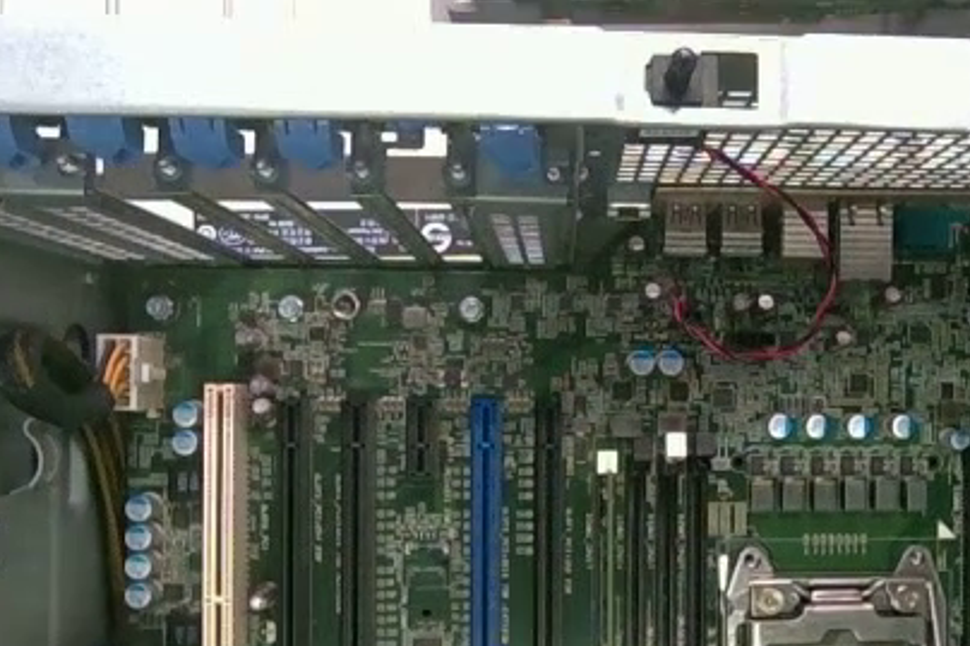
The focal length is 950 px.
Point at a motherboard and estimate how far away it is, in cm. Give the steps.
Pixel: (457, 517)
Opposite edges: (128, 599), (965, 535)
Size in pixels = √((965 − 128)² + (599 − 535)²) = 839 px
Real size ≈ 27.6 cm
Depth = focal length × real size / size in pixels = 950 × 27.6 / 839 = 31.3 cm
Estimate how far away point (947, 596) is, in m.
0.32
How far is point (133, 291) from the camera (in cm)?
30.7
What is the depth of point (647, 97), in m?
0.17
